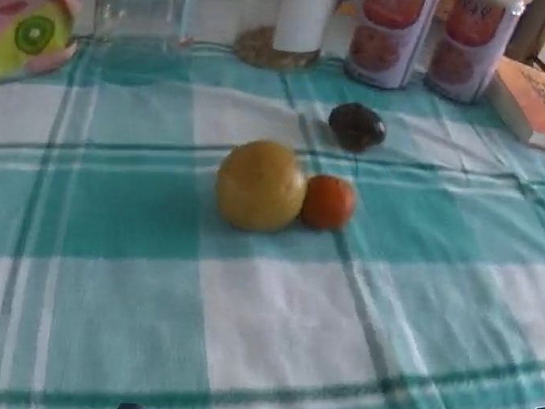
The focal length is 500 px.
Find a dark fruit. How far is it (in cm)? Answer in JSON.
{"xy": [357, 127], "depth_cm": 33.2}
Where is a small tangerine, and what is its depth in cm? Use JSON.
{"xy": [329, 201], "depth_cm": 27.2}
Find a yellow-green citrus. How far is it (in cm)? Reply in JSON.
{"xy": [261, 185], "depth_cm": 24.2}
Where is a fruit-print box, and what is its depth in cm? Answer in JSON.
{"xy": [9, 37], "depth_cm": 28.7}
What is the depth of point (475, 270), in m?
0.296
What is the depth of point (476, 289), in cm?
28.6
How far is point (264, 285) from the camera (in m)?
0.245
